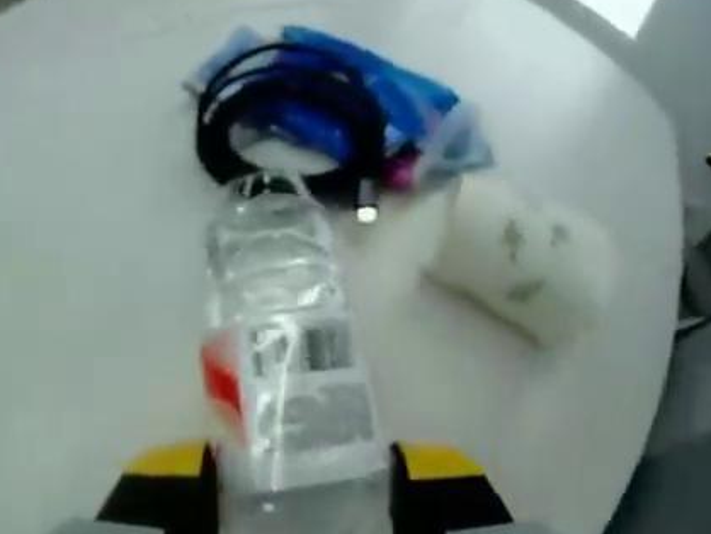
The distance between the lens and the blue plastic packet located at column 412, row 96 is 21.0 cm.
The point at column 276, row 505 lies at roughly 11.5 cm from the camera.
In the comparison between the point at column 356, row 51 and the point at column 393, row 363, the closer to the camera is the point at column 393, row 363.
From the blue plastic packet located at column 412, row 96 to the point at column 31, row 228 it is 24.4 cm.
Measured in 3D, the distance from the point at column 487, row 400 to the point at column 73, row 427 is 19.3 cm.
